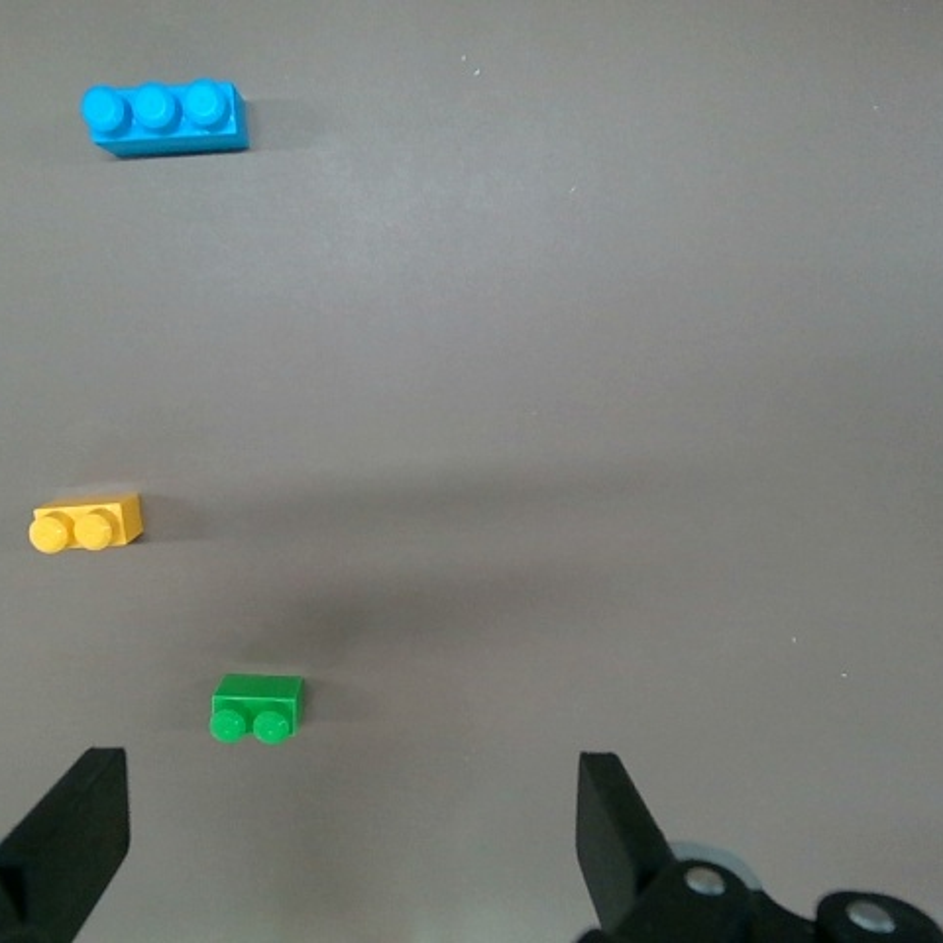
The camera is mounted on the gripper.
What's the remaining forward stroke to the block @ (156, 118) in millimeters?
334 mm.
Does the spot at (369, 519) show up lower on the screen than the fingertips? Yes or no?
No.
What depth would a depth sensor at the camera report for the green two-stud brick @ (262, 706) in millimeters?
561 mm.
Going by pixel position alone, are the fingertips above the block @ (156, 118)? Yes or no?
No.
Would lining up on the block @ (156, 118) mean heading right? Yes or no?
No.
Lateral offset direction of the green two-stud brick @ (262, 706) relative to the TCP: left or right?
Left.
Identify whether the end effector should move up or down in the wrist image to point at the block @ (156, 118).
Up.
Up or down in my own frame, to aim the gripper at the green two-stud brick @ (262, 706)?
Down.
